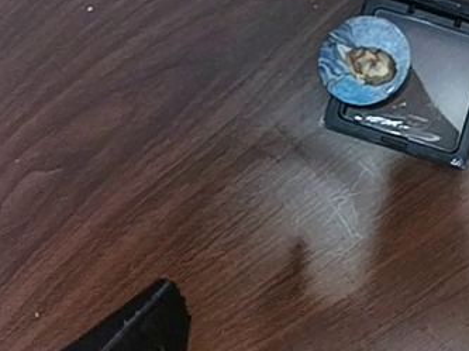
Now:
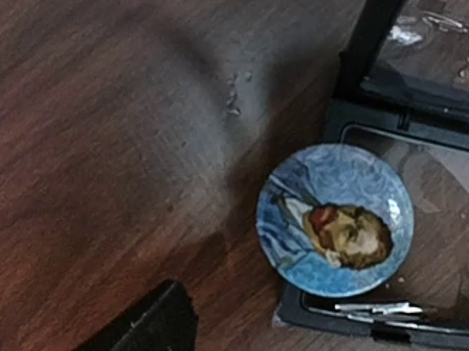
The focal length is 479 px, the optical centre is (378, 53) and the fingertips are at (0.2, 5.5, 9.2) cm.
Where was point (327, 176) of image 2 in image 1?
[361, 31]
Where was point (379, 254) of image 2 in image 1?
[388, 76]
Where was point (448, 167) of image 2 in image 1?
[438, 37]
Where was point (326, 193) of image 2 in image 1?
[360, 41]
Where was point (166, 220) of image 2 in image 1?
[263, 67]
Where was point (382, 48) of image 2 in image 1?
out of view
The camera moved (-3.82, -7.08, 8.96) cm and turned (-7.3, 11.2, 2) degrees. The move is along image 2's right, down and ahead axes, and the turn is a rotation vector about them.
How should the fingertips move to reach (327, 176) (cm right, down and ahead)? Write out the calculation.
Match in image 1: (361, 31)
Lens distortion: small
Without the rotation = (361, 31) rotated by (7.3, -11.2, -2) degrees = (262, -30)
Shift in y = -30 − 176 = -206 px
Pixels from centre = -30 − 53 = -83 px
Depth = (focal length × move down − pixels from centre × move ahead) ÷ shift = (479 × (-7.08) − (-83) × 8.96) ÷ (-206) = (-3391.32 − (-743.68)) ÷ (-206) = -2647.64 ÷ (-206) = 12.9 cm
Right of the camera = (x − centre x) × depth ÷ focal length = (327 − 378) × 12.9 ÷ 479 = -1.4 cm
Down from the camera = (y − centre y) × depth ÷ focal length = (176 − 53) × 12.9 ÷ 479 = 3.3 cm
Offset = (right, down, depth) − fingertips = (-1.4, 3.3, 12.9) − (0.2, 5.5, 9.2) = (-1.6, -2.2, 3.7) cm
Between the fingers? no
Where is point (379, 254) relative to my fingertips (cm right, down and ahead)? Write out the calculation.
Match in image 1: (388, 76)
Lens distortion: noticeable, but triangulation still works here
Without the rotation = (388, 76) rotated by (7.3, -11.2, -2) degrees = (293, 16)
Shift in y = 16 − 254 = -238 px
Pixels from centre = 16 − 53 = -37 px
Depth = (focal length × move down − pixels from centre × move ahead) ÷ shift = (479 × (-7.08) − (-37) × 8.96) ÷ (-238) = (-3391.32 − (-331.52)) ÷ (-238) = -3059.8 ÷ (-238) = 12.9 cm
Right of the camera ≈ 0.0 cm
Down from the camera ≈ 5.7 cm
Offset = (right, down, depth) − fingertips = (0.0, 5.7, 12.9) − (0.2, 5.5, 9.2) = (-0.2, 0.2, 3.7) cm
Between the fingers? no
